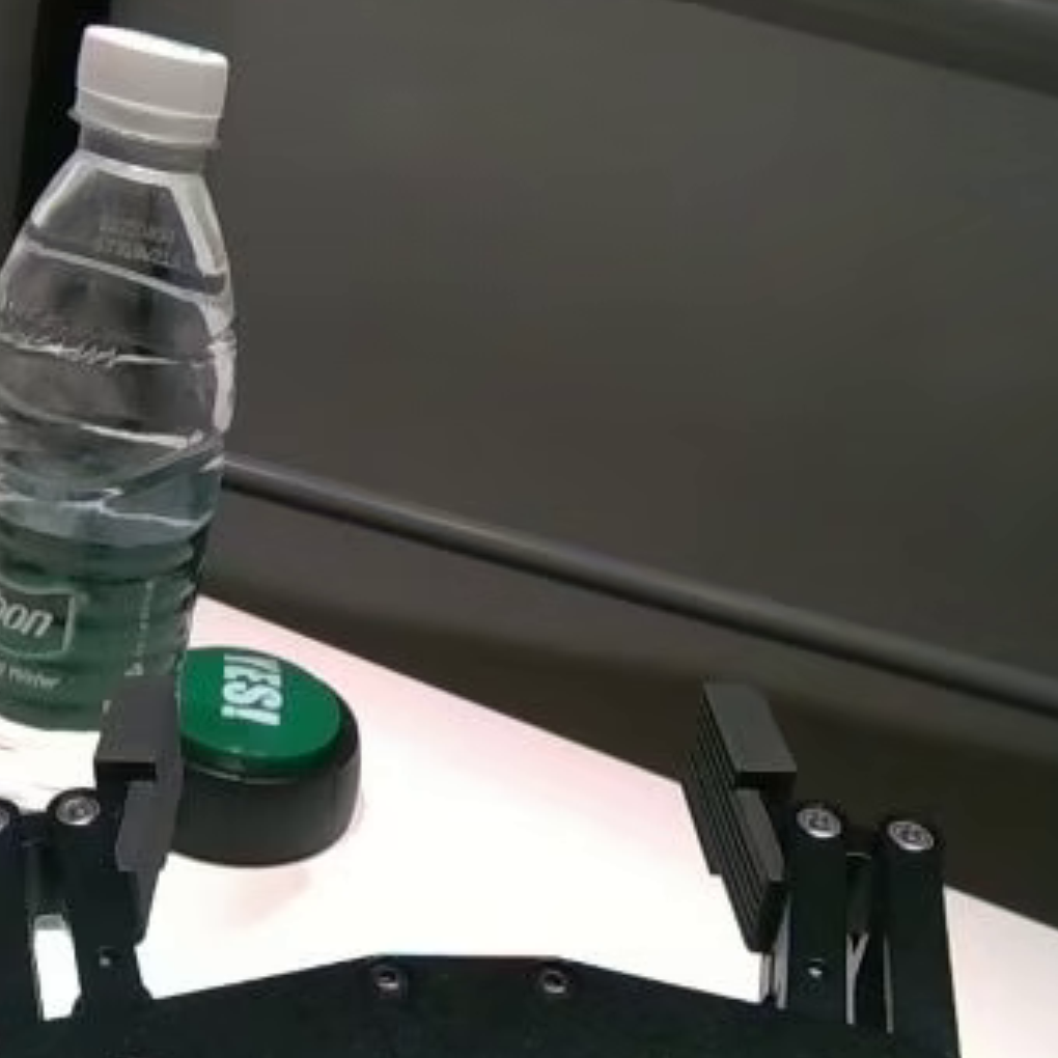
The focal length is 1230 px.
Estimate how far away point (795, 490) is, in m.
0.888
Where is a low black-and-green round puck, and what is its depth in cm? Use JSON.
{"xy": [269, 739], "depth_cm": 37.3}
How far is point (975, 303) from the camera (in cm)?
81.3
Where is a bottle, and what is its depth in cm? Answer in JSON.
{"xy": [94, 427], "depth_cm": 25.5}
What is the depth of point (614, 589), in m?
0.742
